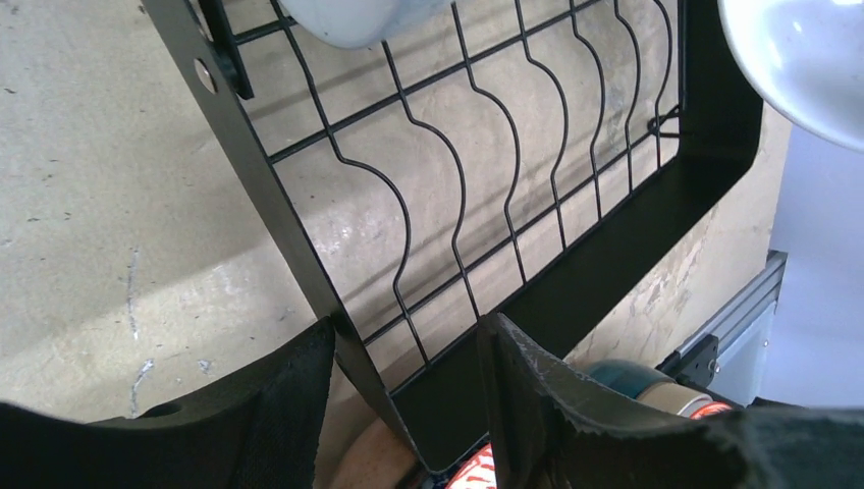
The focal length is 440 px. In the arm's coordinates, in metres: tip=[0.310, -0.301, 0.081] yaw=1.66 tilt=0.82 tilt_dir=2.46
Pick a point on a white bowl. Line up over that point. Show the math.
White bowl: pixel (796, 38)
Where the gripper would land: (332, 269)
Offset right in the picture ≈ 0.067 m
Offset up in the picture ≈ 0.086 m
Picture right, in the arm's axes = (cos(yaw), sin(yaw)) = (cos(1.66), sin(1.66)) = (-0.089, 0.996)
Picture up, in the arm's axes = (-sin(yaw), cos(yaw)) = (-0.996, -0.089)
Move = offset right × picture right + offset up × picture up = 0.067 × (-0.089, 0.996) + 0.086 × (-0.996, -0.089) = (-0.092, 0.059) m
New position = tip + move = (0.310, -0.301) + (-0.092, 0.059) = (0.218, -0.242) m
Distance to move = √((-0.092)² + 0.059²) = 0.109 m
Lined up to begin with (within 0.02 m)? 0.109 ≥ 0.02, so no
